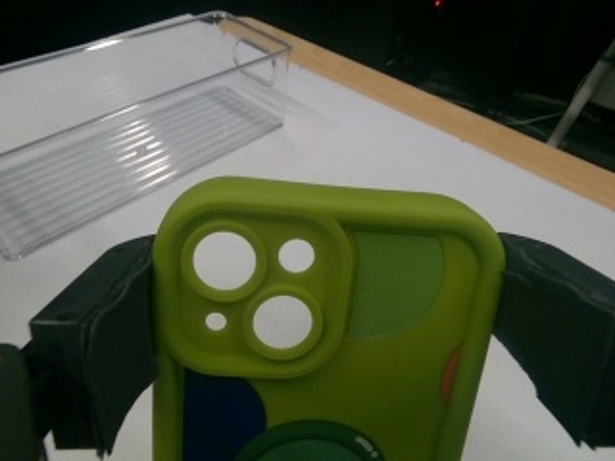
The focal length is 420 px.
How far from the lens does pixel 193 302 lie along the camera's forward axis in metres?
0.084

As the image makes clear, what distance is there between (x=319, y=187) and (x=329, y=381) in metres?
0.042

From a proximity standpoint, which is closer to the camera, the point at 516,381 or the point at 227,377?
the point at 227,377

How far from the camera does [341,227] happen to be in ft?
0.271

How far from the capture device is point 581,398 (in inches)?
2.77

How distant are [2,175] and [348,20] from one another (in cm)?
146.9

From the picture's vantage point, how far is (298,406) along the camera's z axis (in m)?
0.091

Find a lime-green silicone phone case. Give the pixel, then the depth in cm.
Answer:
(323, 325), 8.6 cm

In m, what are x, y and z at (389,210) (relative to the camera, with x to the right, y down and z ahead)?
(0.016, -0.004, 0.083)

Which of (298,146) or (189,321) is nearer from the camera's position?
(189,321)

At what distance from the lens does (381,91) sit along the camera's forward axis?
19.65 inches

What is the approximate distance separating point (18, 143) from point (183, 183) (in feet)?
0.423

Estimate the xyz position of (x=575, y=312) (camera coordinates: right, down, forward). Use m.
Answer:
(0.044, 0.014, 0.071)

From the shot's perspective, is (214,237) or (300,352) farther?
(214,237)

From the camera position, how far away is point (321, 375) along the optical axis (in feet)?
0.294

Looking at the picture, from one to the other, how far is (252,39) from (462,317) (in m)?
0.337

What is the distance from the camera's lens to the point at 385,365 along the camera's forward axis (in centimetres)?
9.0

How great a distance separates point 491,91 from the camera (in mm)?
1606
